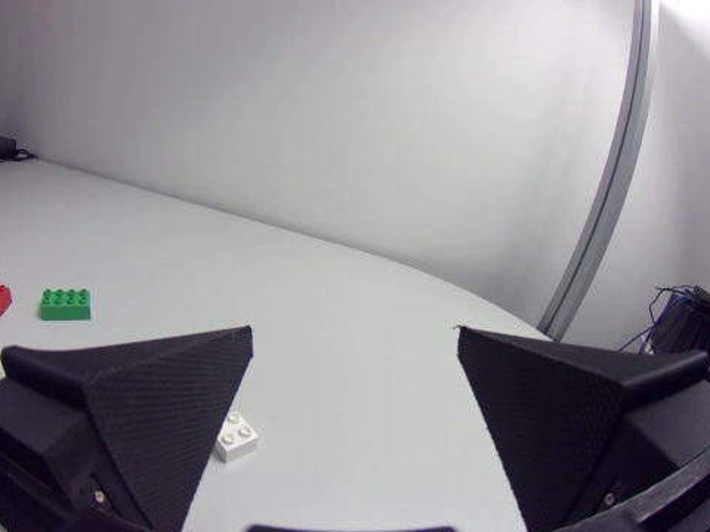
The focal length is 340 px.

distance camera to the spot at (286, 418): 28.0cm.
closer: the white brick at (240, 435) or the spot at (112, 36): The white brick at (240, 435).
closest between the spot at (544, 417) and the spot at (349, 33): The spot at (544, 417).
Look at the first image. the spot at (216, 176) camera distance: 73.6cm.
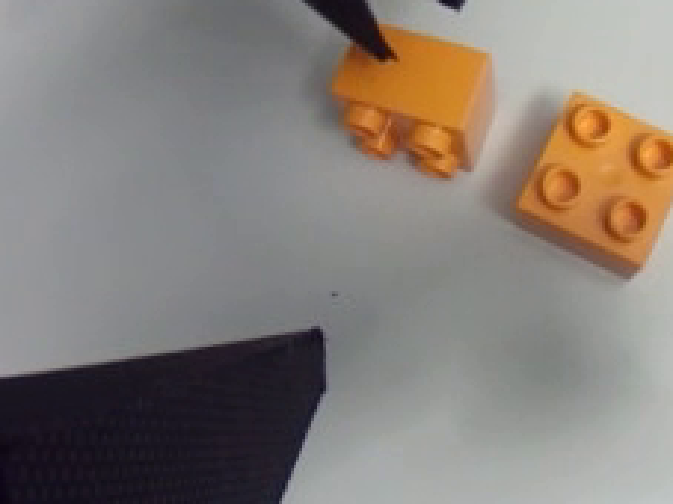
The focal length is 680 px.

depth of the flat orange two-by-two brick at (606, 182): 13.8cm.
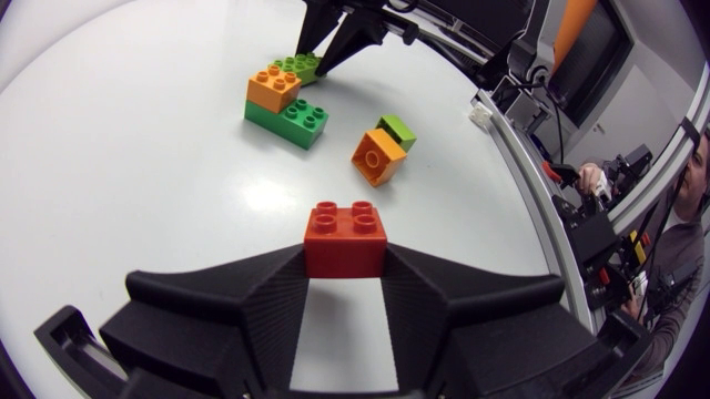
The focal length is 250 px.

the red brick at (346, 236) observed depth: 9.8cm.
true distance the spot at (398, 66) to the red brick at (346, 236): 40.5cm.
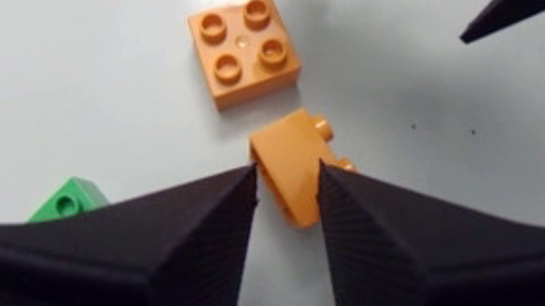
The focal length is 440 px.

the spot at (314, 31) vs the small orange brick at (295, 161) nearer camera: The small orange brick at (295, 161).
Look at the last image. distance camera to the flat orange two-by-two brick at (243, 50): 14.4cm.
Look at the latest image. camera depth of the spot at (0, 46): 15.9cm.
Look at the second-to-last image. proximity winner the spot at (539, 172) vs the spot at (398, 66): The spot at (539, 172).
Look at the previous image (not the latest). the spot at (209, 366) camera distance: 2.8cm.
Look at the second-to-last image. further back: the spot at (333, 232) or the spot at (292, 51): The spot at (292, 51).
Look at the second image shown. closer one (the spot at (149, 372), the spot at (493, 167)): The spot at (149, 372).
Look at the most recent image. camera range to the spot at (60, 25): 16.1cm.
